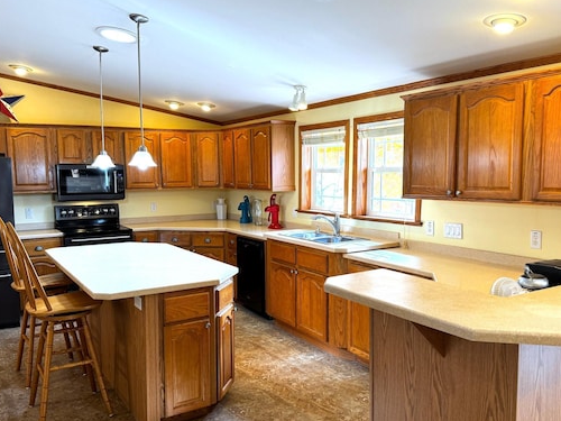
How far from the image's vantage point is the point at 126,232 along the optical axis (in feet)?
17.0

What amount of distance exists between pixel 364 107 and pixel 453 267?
174cm

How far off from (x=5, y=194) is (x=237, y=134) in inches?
97.5

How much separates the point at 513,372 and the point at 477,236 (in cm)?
207

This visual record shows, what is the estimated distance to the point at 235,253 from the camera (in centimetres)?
507

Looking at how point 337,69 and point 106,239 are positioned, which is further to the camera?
point 106,239

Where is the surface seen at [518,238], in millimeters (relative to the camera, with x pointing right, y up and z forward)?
(1529, -182, 3055)

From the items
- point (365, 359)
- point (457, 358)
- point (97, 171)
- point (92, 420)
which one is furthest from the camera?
point (97, 171)

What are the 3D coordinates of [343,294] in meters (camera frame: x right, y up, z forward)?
(0.23, -0.31, 1.70)

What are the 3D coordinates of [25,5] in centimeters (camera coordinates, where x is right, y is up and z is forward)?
(-166, 133, 308)

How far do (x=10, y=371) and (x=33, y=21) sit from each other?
2.55m

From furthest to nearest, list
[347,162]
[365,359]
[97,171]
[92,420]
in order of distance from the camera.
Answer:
[97,171]
[347,162]
[365,359]
[92,420]

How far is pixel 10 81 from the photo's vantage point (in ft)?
16.5

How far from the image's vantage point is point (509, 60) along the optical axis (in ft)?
9.67

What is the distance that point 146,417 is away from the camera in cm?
259

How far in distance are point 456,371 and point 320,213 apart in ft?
10.7

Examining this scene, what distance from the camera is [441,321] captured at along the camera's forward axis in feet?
4.43

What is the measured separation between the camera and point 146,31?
3269 mm

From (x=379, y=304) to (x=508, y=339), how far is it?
0.42m

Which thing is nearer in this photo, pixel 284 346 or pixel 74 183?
pixel 284 346

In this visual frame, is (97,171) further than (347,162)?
Yes

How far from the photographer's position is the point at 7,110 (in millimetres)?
4876

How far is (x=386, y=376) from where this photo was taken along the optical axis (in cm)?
179
